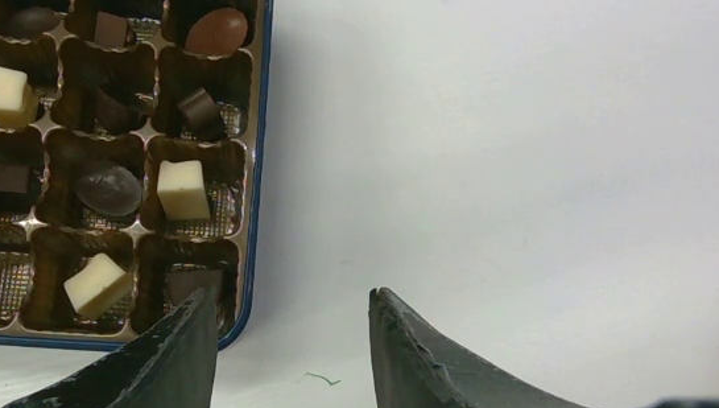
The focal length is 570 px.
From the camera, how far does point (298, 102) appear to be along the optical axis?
0.308 m

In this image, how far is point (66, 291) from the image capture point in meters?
0.236

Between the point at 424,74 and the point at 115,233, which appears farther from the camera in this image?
the point at 424,74

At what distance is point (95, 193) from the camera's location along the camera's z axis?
254 mm

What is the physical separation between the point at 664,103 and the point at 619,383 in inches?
6.41

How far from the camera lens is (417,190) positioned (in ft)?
1.012

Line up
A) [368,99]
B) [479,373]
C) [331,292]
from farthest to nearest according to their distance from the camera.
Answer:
[368,99]
[331,292]
[479,373]

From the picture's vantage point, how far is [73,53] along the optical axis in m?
0.246

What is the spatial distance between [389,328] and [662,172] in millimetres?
283

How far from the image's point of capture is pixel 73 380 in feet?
0.269

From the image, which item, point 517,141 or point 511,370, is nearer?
point 511,370

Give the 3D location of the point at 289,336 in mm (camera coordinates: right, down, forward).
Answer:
(-35, 65, 276)

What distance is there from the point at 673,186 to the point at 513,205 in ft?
0.312

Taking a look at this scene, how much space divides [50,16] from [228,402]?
0.208m

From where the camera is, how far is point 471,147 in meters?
0.321

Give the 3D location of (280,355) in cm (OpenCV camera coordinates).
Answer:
(-3.9, 7.4, 27.3)

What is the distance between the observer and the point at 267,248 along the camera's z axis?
0.933 feet

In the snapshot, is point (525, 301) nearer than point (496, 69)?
Yes

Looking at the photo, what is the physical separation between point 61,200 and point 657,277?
12.08 inches

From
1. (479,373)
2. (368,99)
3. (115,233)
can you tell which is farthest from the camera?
(368,99)

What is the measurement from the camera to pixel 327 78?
0.315 meters

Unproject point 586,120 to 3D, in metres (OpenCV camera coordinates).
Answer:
(0.126, -0.046, 0.339)

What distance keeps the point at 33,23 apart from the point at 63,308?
141 millimetres
